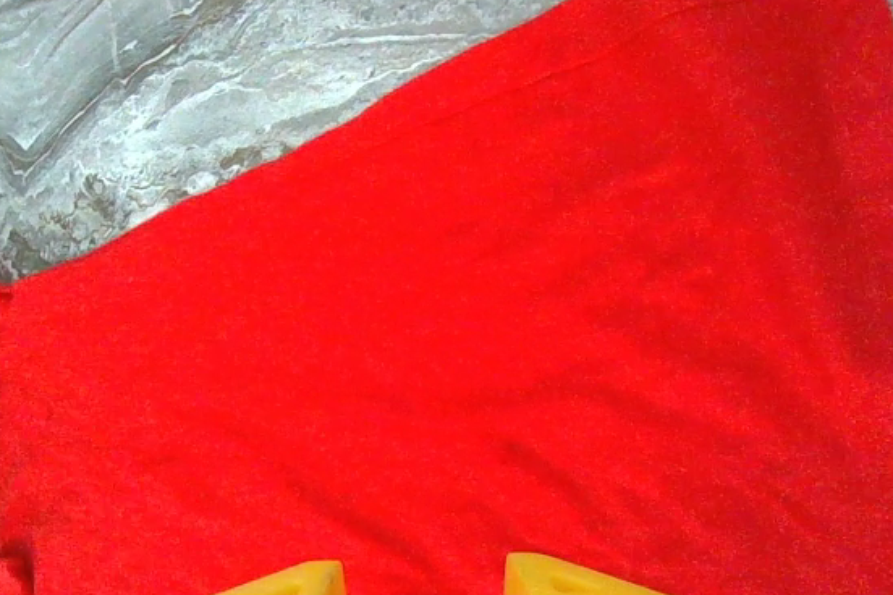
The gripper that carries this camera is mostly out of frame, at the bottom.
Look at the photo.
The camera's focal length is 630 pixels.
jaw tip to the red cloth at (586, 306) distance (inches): 4.7
